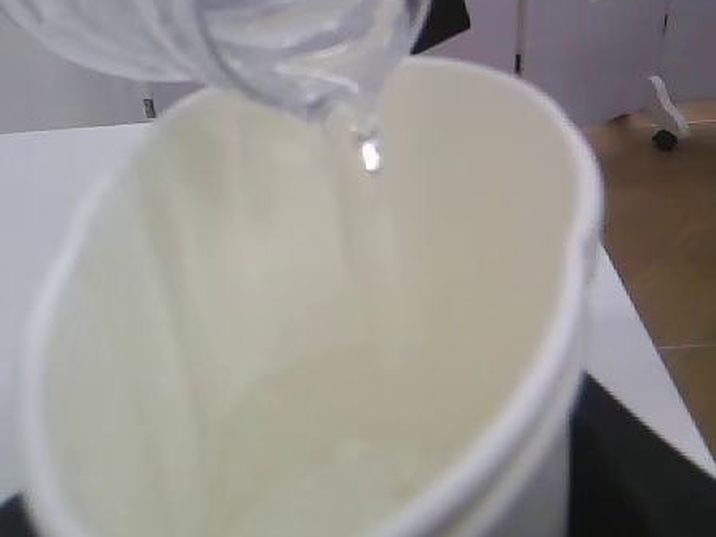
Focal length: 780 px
From where the picture was taken, the spot at (x=595, y=325) is about 336 millimetres away.
Measured from the camera, the spot at (x=75, y=115) is 1195 millimetres away.
A straight line from the spot at (x=10, y=323) to the spot at (x=643, y=104) would be 1737 millimetres long.
Measured from the camera, the spot at (x=643, y=104) is 1832 millimetres away.
Relative to the camera, the spot at (x=10, y=323) sits at a depth of 361 millimetres.
